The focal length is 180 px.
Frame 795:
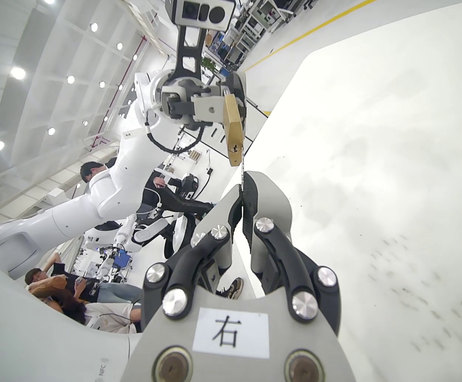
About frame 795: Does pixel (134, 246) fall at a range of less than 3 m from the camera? Yes
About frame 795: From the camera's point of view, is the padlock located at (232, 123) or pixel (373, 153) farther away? Pixel (373, 153)
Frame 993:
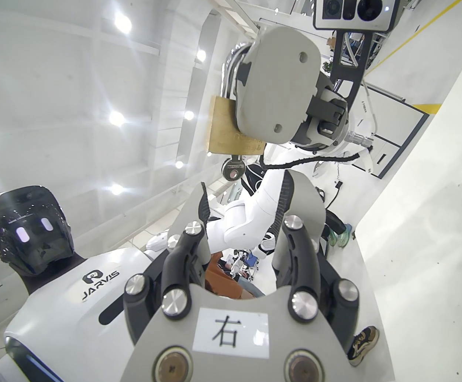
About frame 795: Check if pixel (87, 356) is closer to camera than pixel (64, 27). Yes
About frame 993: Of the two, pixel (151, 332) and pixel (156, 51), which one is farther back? Pixel (156, 51)
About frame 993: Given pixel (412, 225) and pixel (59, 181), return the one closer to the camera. Pixel (412, 225)
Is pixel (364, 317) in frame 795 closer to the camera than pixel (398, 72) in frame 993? Yes
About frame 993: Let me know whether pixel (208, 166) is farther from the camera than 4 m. Yes
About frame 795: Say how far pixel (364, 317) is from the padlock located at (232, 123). Approximately 0.244 m
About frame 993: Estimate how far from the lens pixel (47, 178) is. Approximately 2.547 m
